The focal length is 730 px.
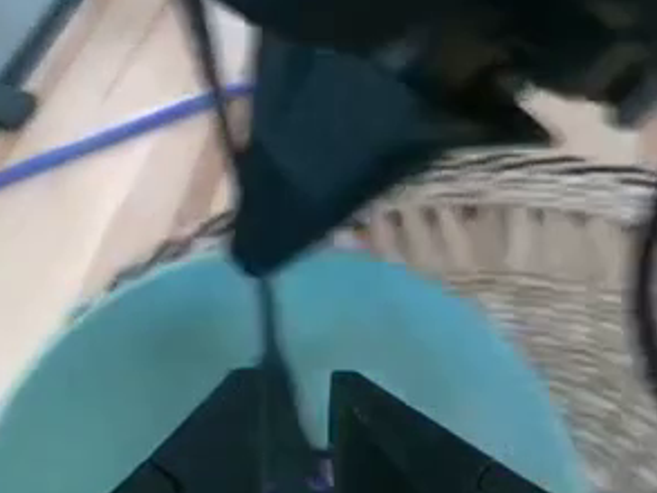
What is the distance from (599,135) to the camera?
34.4cm

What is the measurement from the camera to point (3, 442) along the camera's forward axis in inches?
7.14

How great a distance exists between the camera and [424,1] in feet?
0.337

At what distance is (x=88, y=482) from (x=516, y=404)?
0.120 metres

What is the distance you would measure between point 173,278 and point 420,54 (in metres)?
0.111

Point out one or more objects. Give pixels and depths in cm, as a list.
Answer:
- thin purple stick [106, 135]: 37.1 cm

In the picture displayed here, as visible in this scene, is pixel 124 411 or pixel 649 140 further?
pixel 649 140

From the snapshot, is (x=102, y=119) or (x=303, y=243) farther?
(x=102, y=119)

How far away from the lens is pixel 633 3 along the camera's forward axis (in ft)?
0.439

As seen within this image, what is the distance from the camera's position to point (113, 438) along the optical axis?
0.685ft

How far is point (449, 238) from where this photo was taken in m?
0.310

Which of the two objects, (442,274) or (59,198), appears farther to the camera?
(59,198)

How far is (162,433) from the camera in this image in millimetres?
219

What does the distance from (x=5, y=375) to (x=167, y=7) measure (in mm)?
261

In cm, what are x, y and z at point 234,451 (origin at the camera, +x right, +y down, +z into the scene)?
(-1.0, 2.2, 7.5)

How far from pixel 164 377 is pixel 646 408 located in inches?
6.37

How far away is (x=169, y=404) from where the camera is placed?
219mm

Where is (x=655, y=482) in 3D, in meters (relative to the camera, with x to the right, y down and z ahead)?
(0.102, 0.075, 0.241)
